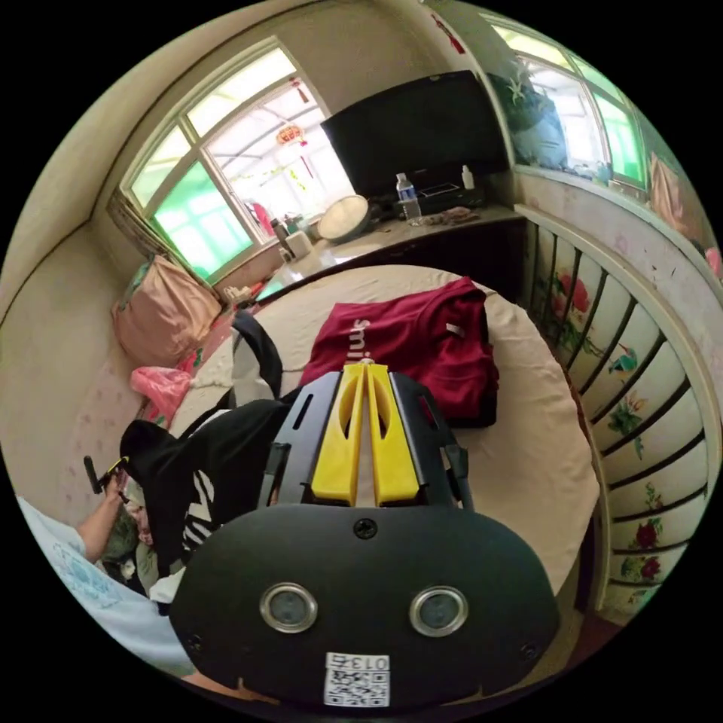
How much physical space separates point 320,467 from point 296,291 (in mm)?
925

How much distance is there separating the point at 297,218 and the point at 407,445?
145.7 cm

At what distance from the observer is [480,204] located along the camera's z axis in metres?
0.721

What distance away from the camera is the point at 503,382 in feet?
0.982

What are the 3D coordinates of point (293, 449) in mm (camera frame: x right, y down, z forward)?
(-25, 30, 71)

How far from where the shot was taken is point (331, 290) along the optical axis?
722 millimetres

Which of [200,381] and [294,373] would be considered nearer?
[294,373]

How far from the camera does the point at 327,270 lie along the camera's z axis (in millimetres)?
823

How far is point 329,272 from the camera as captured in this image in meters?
0.824

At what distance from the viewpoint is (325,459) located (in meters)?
0.069

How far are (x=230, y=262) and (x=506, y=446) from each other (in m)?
2.059

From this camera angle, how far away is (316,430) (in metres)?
0.079

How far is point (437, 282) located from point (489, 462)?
0.462m

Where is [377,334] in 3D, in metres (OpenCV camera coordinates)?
(0.024, -0.055, 0.348)

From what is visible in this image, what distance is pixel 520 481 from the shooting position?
0.680ft

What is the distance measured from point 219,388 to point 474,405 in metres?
0.746

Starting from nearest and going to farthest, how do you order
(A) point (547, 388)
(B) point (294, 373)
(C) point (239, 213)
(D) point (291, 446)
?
1. (D) point (291, 446)
2. (A) point (547, 388)
3. (B) point (294, 373)
4. (C) point (239, 213)

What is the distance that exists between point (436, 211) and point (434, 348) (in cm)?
87.7

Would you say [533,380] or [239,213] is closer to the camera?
[533,380]

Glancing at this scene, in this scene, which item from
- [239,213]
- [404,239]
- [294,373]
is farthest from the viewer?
[239,213]

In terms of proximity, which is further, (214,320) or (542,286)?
(214,320)

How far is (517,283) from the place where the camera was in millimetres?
832

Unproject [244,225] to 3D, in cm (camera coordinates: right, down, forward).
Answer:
(-91.4, -108.6, 126.0)
